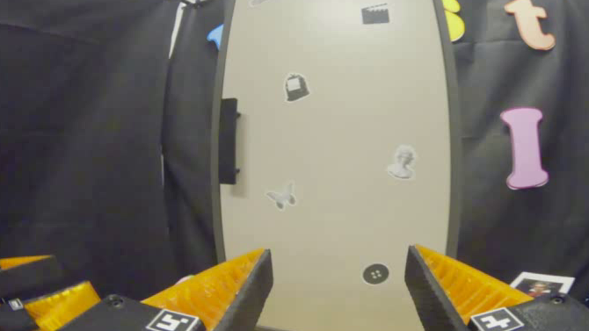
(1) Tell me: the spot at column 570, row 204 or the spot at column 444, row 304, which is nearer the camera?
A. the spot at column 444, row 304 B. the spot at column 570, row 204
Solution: A. the spot at column 444, row 304
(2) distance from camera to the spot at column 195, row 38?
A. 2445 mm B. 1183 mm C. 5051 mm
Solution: B. 1183 mm
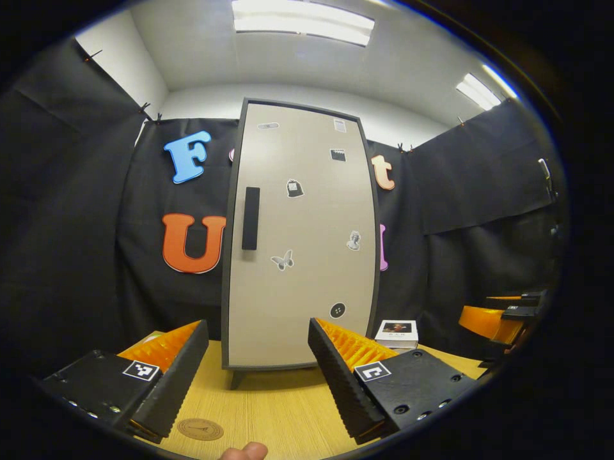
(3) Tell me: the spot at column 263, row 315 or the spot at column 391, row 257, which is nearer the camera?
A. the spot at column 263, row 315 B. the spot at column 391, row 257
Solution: A. the spot at column 263, row 315
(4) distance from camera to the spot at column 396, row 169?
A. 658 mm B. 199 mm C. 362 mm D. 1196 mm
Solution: D. 1196 mm
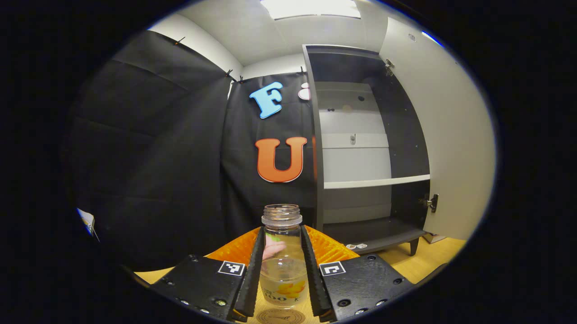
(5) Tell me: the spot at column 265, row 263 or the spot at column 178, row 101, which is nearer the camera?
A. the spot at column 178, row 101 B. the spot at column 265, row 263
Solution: B. the spot at column 265, row 263
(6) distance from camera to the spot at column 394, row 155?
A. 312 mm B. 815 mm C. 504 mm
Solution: C. 504 mm
